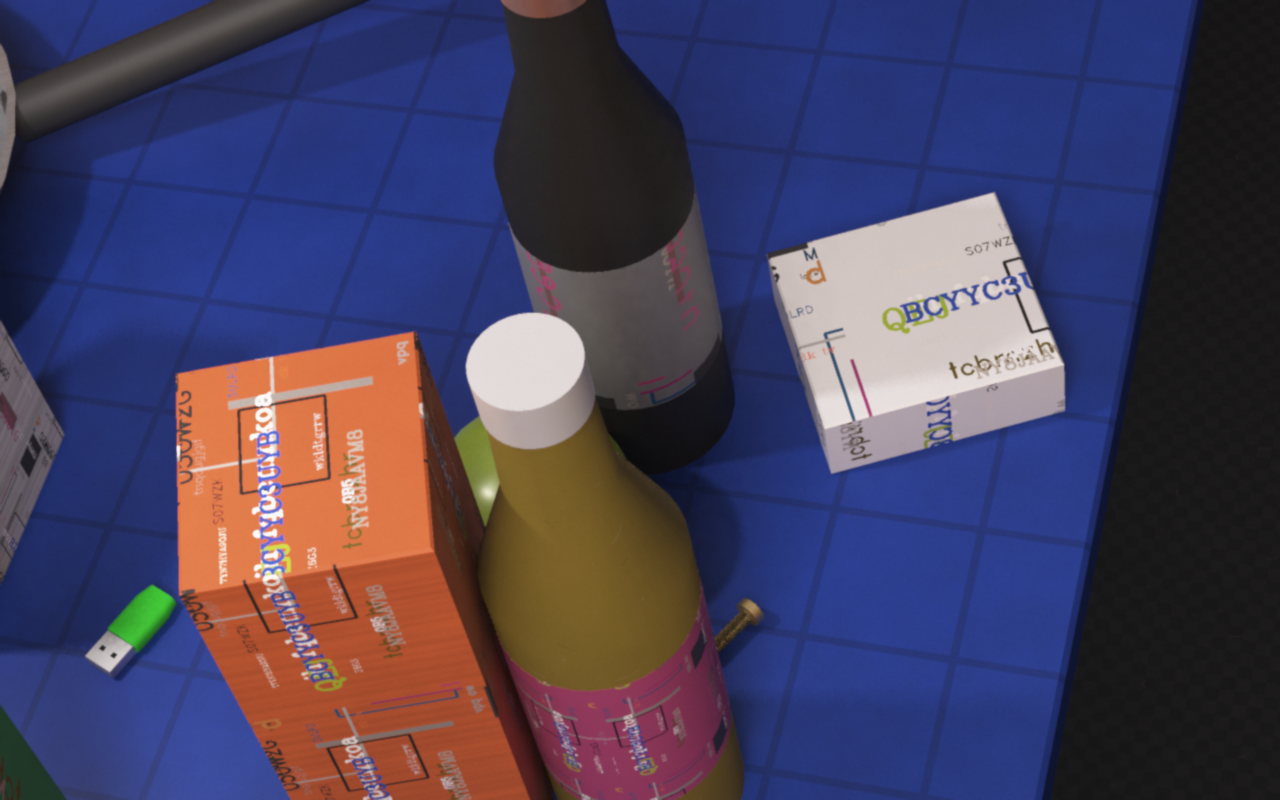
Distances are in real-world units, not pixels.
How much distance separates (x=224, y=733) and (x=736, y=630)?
173 mm

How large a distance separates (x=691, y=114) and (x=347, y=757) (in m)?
0.35

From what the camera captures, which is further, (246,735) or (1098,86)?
(1098,86)

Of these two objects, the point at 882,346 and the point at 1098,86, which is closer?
the point at 882,346

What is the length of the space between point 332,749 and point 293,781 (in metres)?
0.02

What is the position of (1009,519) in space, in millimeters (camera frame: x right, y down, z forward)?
(123, 40, 897)

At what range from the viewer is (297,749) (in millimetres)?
755

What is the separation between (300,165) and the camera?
40.57 inches

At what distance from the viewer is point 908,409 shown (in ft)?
2.94

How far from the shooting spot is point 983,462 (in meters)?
0.91

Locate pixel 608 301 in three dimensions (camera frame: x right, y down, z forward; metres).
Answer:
(-0.010, -0.031, 0.846)

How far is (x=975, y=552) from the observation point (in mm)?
891

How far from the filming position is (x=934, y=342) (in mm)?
907

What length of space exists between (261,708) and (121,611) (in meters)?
0.21

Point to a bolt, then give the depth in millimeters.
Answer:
(739, 622), 881 millimeters

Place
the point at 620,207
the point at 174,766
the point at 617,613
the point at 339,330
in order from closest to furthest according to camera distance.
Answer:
the point at 617,613 < the point at 620,207 < the point at 174,766 < the point at 339,330

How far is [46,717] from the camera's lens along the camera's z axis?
0.91 meters

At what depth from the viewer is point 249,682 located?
2.370 feet

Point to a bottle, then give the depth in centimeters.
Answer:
(594,586), 71.9 centimeters
